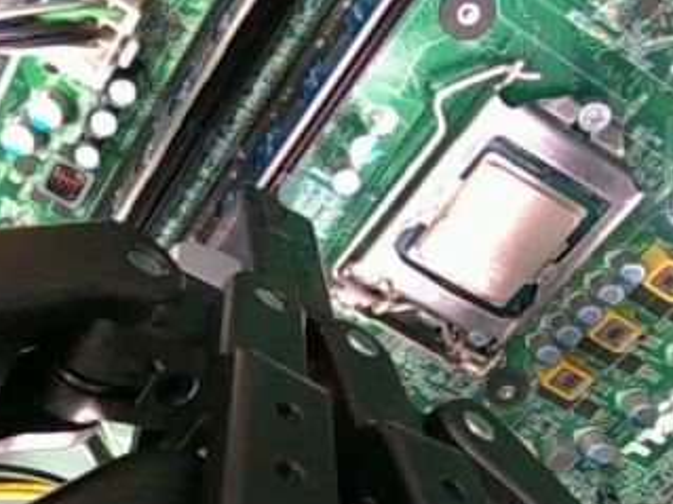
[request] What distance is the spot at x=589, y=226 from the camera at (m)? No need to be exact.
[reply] approx. 0.21 meters
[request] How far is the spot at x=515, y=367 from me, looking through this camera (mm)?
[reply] approx. 238 millimeters
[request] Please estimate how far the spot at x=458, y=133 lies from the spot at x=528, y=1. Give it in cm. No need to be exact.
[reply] approx. 3 centimeters
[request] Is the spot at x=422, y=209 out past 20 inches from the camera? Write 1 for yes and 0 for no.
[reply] 0
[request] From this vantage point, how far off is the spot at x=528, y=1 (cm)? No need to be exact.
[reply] approx. 19 centimeters
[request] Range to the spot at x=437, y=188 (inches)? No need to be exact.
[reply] approx. 8 inches
